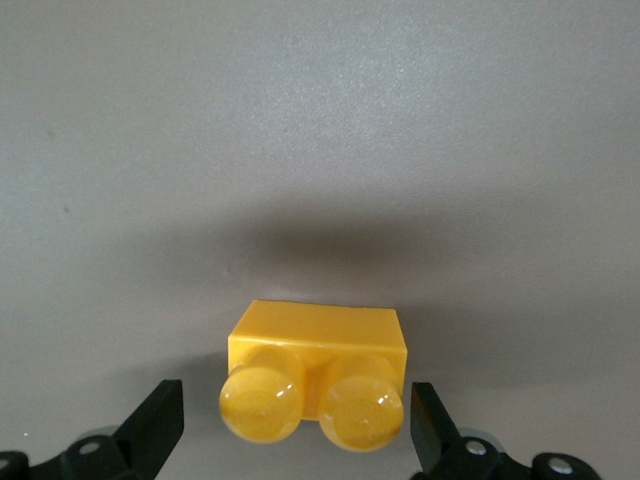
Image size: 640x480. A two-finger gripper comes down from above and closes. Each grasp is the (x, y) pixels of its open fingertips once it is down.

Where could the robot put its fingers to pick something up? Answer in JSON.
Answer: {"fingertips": [[316, 297], [317, 426]]}

